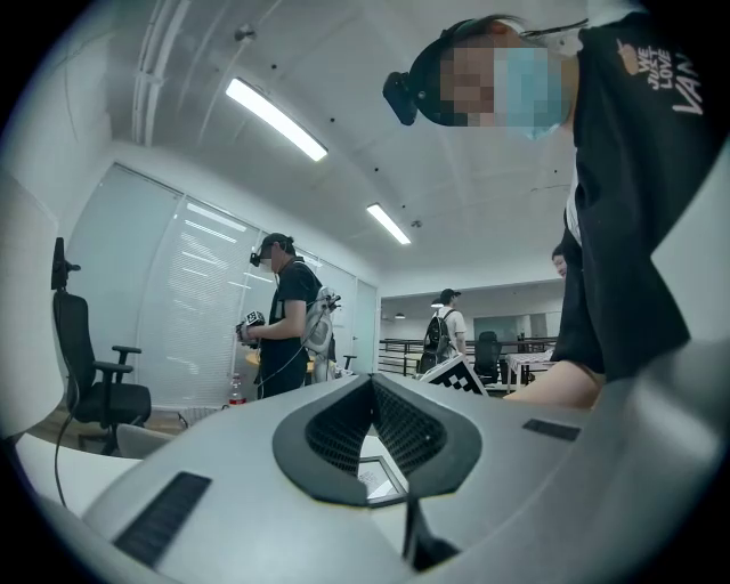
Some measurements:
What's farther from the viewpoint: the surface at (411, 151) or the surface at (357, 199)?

surface at (357, 199)

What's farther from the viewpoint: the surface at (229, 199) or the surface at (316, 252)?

surface at (316, 252)

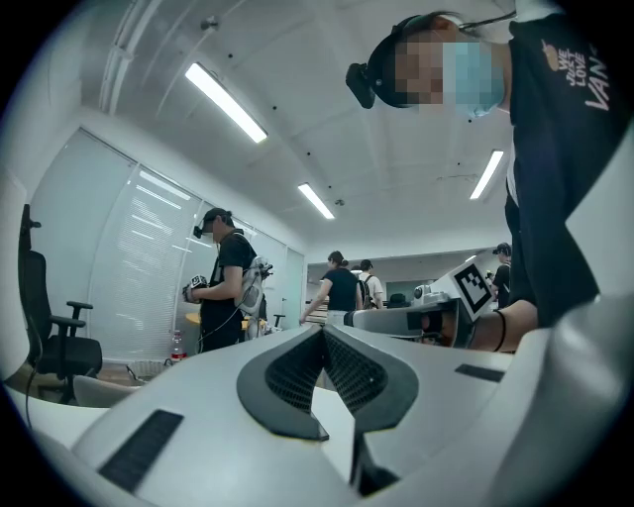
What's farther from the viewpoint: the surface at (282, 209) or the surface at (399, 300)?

surface at (282, 209)

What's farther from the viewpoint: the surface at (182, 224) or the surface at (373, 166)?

surface at (373, 166)

